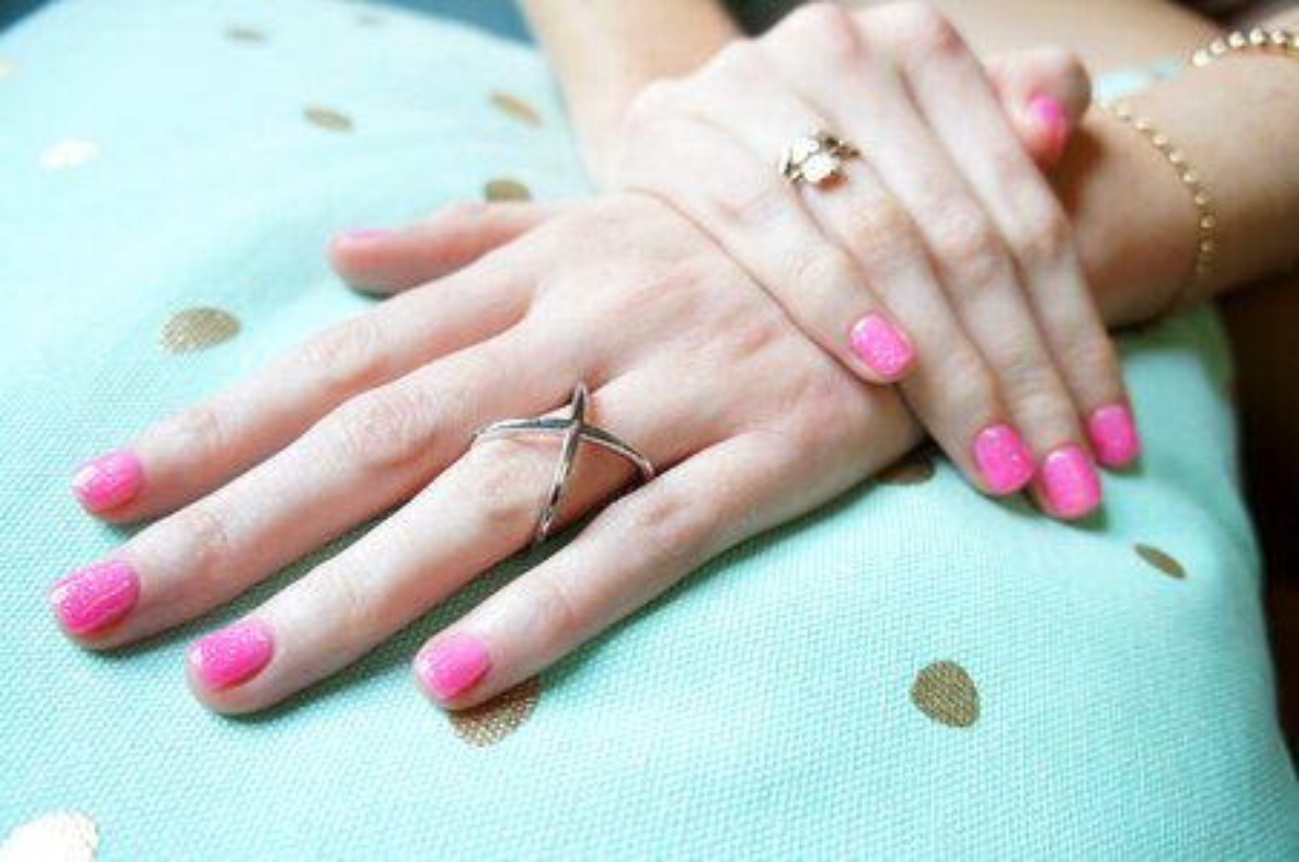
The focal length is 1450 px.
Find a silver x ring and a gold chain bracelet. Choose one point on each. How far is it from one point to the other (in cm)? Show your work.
Silver x ring: at (567, 449), depth ≈ 23.1 cm
Gold chain bracelet: at (1194, 196), depth ≈ 31.0 cm
Offset across the image ≈ 14.0 cm
Depth offset = 31.0 - 23.1 = 7.9 cm
Total distance = sqrt(offset across the image^2 + depth offset^2) = sqrt(14.0^2 + 7.9^2) = 16.1 cm
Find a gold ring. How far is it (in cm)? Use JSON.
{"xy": [814, 159], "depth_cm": 26.9}
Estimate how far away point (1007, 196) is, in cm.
27.6
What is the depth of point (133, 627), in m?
0.21
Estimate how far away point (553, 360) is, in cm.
24.9
